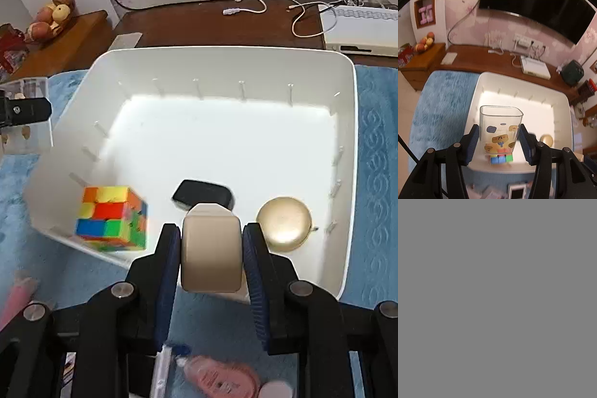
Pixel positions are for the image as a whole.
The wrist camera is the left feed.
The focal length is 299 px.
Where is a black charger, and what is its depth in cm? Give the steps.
Pixel: (203, 193)
Opposite edges: (173, 195), (233, 195)
Apparent size = 233 - 173 = 60 px
Actual size ~ 6.1 cm
Distance = focal length * actual size / apparent size = 299 * 6.1 / 60 = 30.4 cm
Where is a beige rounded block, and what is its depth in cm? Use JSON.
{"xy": [210, 252], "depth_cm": 10.7}
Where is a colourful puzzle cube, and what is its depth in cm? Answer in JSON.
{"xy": [111, 217], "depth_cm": 26.6}
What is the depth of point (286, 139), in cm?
33.0
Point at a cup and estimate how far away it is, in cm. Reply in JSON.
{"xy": [28, 137], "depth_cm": 19.4}
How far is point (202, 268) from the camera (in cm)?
10.6
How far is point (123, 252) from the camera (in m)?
0.286
